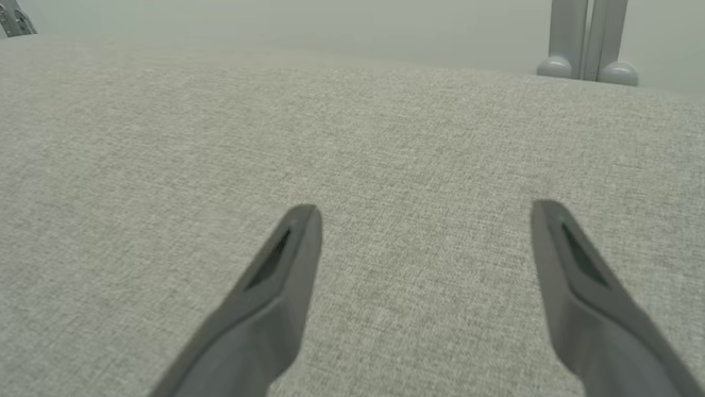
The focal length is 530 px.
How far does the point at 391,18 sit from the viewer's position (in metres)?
0.627

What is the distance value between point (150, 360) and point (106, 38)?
1.162ft

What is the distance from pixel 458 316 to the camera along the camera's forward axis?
6.47 inches

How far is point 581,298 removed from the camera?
80mm

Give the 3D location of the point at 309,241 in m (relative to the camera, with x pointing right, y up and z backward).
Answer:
(-0.008, -0.008, -0.105)

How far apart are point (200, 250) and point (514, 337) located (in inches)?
4.74

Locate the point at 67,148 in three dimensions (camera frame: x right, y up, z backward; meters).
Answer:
(-0.148, 0.026, -0.289)

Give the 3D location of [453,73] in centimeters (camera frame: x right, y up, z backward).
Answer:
(6.2, 7.6, -31.2)

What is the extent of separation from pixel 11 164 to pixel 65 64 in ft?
0.477

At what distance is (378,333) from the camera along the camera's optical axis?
165mm

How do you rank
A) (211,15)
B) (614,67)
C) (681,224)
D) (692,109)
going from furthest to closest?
(211,15), (614,67), (692,109), (681,224)

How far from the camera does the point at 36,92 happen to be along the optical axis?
363 mm

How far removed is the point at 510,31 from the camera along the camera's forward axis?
0.562 metres

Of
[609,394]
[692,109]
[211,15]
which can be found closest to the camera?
[609,394]

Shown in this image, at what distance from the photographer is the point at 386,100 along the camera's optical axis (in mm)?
284

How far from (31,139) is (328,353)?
0.766 ft

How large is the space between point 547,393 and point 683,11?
47.6 cm

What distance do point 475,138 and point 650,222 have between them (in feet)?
0.283

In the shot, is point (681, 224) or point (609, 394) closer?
point (609, 394)

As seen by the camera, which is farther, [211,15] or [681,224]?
[211,15]

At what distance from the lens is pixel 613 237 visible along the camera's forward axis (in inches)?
7.01

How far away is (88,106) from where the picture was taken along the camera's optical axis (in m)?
0.328
